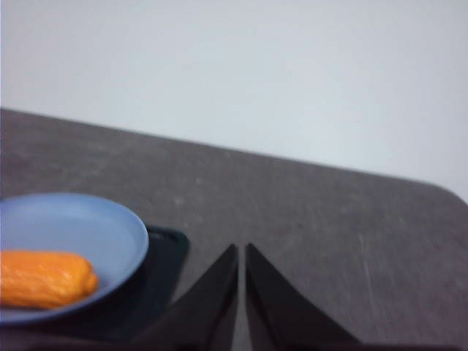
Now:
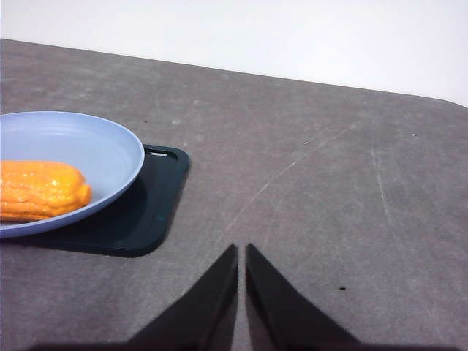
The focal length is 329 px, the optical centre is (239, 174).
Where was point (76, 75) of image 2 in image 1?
[90, 152]
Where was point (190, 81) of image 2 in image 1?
[194, 159]
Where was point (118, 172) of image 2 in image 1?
[122, 255]
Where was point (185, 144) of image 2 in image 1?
[185, 225]
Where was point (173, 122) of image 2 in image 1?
[176, 202]
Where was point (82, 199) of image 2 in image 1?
[89, 289]
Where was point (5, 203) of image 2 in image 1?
[20, 293]
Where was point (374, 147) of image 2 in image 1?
[362, 232]
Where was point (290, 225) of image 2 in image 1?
hidden
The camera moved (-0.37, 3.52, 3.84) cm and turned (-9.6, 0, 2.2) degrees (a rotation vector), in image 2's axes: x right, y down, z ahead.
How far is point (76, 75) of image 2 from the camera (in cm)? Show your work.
In image 1: (90, 152)
Lens distortion: small
Corrected for the turn = (90, 152) rotated by (9.6, 0, -2.2) degrees = (85, 101)
Shift in y = 101 − 75 = 26 px
Pixels from centre = 101 − 174 = -73 px
Depth = (focal length × move down − pixels from centre × move ahead) ÷ shift = (329 × 3.52 − (-73) × 3.84) ÷ 26 = (1158.08 − (-280.32)) ÷ 26 = 1438.4 ÷ 26 = 55.3 cm
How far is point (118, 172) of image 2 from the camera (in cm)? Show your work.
In image 1: (122, 255)
Lens distortion: small
Corrected for the turn = (122, 255) rotated by (9.6, 0, -2.2) degrees = (127, 203)
Shift in y = 203 − 172 = 31 px
Pixels from centre = 203 − 174 = 29 px
Depth = (focal length × move down − pixels from centre × move ahead) ÷ shift = (329 × 3.52 − 29 × 3.84) ÷ 31 = (1158.08 − 111.36) ÷ 31 = 1046.72 ÷ 31 = 33.8 cm
